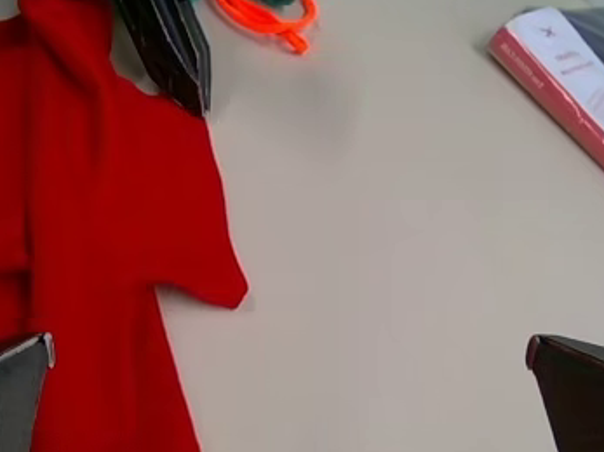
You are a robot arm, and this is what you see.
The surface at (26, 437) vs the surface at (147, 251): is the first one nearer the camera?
yes
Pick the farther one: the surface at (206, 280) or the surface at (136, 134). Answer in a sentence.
As for the surface at (206, 280) and the surface at (136, 134), the farther away is the surface at (136, 134).
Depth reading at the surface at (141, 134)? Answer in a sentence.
In this image, the depth of the surface at (141, 134) is roughly 29.2 cm.
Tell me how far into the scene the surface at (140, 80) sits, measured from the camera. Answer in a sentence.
Looking through the camera, the surface at (140, 80) is about 32.5 cm away.
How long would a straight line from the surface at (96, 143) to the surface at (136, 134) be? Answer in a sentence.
The real-world distance between the surface at (96, 143) and the surface at (136, 134) is approximately 2.0 cm.
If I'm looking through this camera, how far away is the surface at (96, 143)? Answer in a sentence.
Measured from the camera, the surface at (96, 143) is 27.6 cm away.
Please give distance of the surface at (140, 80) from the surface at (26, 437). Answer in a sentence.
The surface at (140, 80) and the surface at (26, 437) sit about 25.6 cm from each other.
